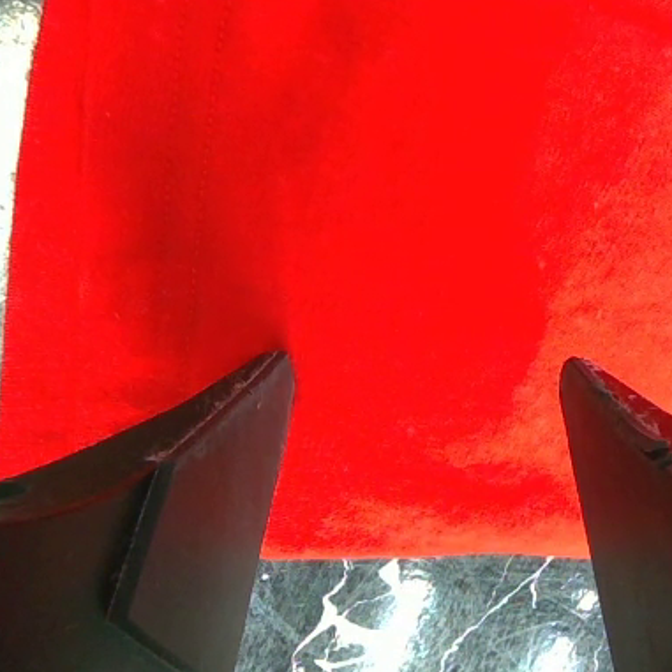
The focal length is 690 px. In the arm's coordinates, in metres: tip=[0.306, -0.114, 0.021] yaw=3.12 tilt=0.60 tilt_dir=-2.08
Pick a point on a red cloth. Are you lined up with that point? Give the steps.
Red cloth: at (438, 129)
Going straight down, the gripper lands at: (408, 357)
Offset right in the image ≈ 0.006 m
Offset up in the image ≈ 0.052 m
Image right, in the arm's axes = (cos(yaw), sin(yaw)) = (cos(3.12), sin(3.12)) = (-1.000, 0.022)
Image up, in the arm's axes = (-sin(yaw), cos(yaw)) = (-0.022, -1.000)
Move = offset right × image right + offset up × image up = 0.006 × (-1.000, 0.022) + 0.052 × (-0.022, -1.000) = (-0.007, -0.052) m
New position = tip + move = (0.306, -0.114) + (-0.007, -0.052) = (0.299, -0.166) m
Length of the move = √((-0.007)² + (-0.052)²) = 0.052 m
Lined up (within 0.02 m)? 0.052 ≥ 0.02, so no
